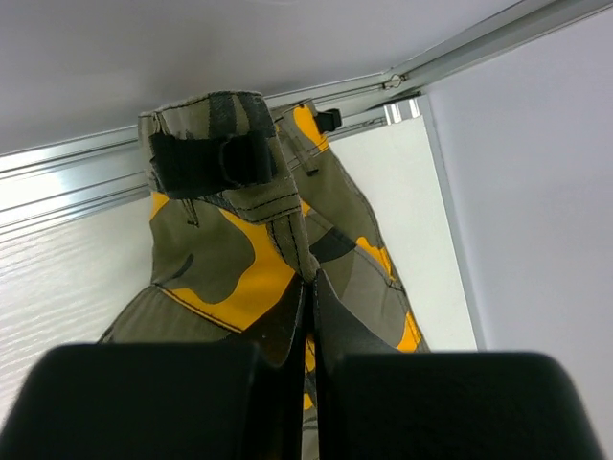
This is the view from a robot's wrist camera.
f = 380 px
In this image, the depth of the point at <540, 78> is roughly 0.34 m.
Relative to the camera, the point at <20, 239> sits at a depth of 0.24 m.
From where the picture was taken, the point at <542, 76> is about 0.33 m away.
